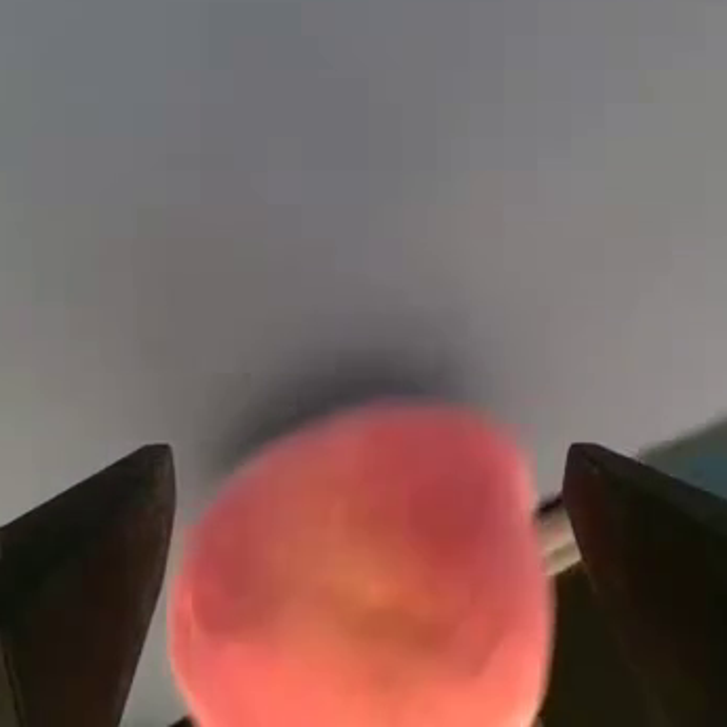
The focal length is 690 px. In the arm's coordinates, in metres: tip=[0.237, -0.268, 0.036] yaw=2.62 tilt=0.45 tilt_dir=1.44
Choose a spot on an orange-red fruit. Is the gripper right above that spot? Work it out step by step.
Orange-red fruit: pixel (365, 607)
Where the gripper would land: (326, 330)
Offset right in the picture ≈ -0.001 m
Offset up in the picture ≈ -0.024 m
Picture right, in the arm's axes = (cos(yaw), sin(yaw)) = (cos(2.62), sin(2.62)) = (-0.867, 0.498)
Picture up, in the arm's axes = (-sin(yaw), cos(yaw)) = (-0.498, -0.867)
Move = offset right × picture right + offset up × picture up = -0.001 × (-0.867, 0.498) + (-0.024) × (-0.498, -0.867) = (0.013, 0.020) m
Target = tip + move = (0.237, -0.268) + (0.013, 0.020) = (0.250, -0.248) m
Distance to move = √(0.013² + 0.020²) = 0.024 m
Lined up (within 0.02 m)? 0.024 ≥ 0.02, so no
